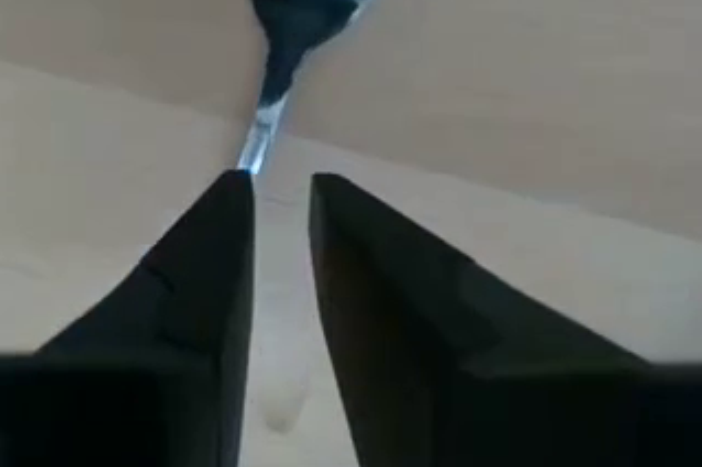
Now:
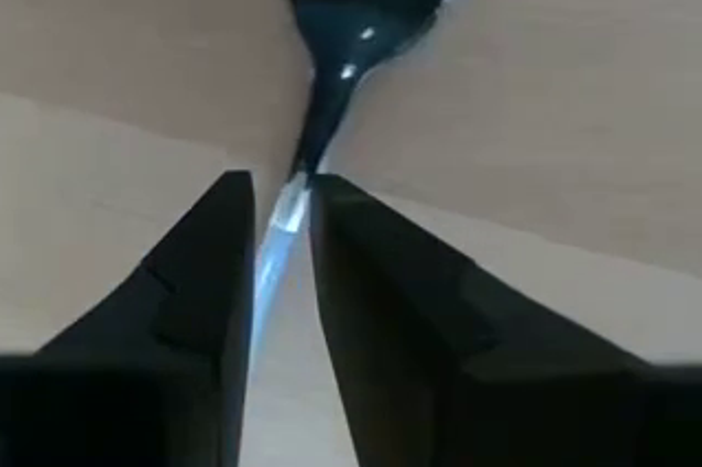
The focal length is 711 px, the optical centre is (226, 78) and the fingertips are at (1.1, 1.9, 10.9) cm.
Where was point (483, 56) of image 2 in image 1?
[397, 37]
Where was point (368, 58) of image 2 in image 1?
[309, 41]
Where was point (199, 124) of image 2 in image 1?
[177, 90]
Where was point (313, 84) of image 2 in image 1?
[268, 61]
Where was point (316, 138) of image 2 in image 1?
[270, 100]
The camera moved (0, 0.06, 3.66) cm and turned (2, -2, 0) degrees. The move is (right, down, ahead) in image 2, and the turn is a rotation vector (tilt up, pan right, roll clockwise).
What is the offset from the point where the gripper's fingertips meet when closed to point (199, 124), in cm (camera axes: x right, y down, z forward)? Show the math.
Match in image 1: (177, 90)
Lens distortion: small
With the camera's turn undone = (177, 90) rotated by (-2, 2, 0) degrees = (202, 115)
Shift in y = 115 - 124 = -9 px, too small to triangulate
Depth: about 11.8 cm
Right of the camera = (x - centre x) * depth / focal length = (199 - 226) * 11.8 / 711 = -0.4 cm
Down from the camera = (y - centre y) * depth / focal length = (124 - 78) * 11.8 / 711 = 0.8 cm
From the fingertips = (right, down, depth) - fingertips = (-0.4, 0.8, 11.8) - (1.1, 1.9, 10.9) = (-1.5, -1.1, 0.9) cm
Between the fingers? maybe
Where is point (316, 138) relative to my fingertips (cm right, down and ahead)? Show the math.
Match in image 1: (270, 100)
Lens distortion: small
With the camera's turn undone = (270, 100) rotated by (-2, 2, 0) degrees = (295, 125)
Shift in x = 295 - 316 = -21 px
Pixels from centre = 295 - 226 = 69 px
Depth = (focal length * move right - pixels from centre * move ahead) / shift = (711 * 0 - 69 * 3.66) / (-21) = (0 - 252.54) / (-21) = -252.54 / (-21) = 12.0 cm
Right of the camera = (x - centre x) * depth / focal length = (316 - 226) * 12.0 / 711 = 1.5 cm
Down from the camera = (y - centre y) * depth / focal length = (138 - 78) * 12.0 / 711 = 1.0 cm
From the fingertips = (right, down, depth) - fingertips = (1.5, 1.0, 12.0) - (1.1, 1.9, 10.9) = (0.4, -0.9, 1.1) cm
Between the fingers? maybe
